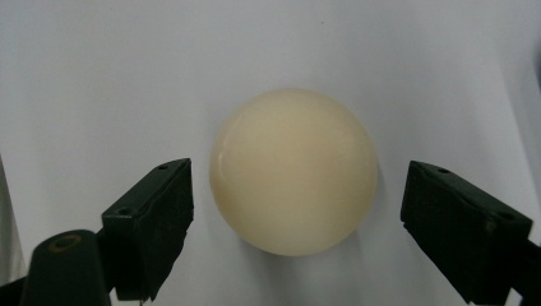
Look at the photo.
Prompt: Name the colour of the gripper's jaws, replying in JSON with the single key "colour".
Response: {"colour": "black"}

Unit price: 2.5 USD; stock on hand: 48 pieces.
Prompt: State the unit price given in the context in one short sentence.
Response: The unit price is 2.5 USD.

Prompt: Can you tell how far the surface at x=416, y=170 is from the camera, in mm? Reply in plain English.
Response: The distance between the lens and the surface at x=416, y=170 is 84 mm.

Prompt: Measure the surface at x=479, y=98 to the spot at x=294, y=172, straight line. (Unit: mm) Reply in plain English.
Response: The straight-line distance between the surface at x=479, y=98 and the spot at x=294, y=172 is 109 mm.

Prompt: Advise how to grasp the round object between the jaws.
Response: Close the jaws gently and evenly on opposite sides of it, as its rounded shape could slip.

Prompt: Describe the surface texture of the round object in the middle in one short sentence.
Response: It looks smooth and plain.

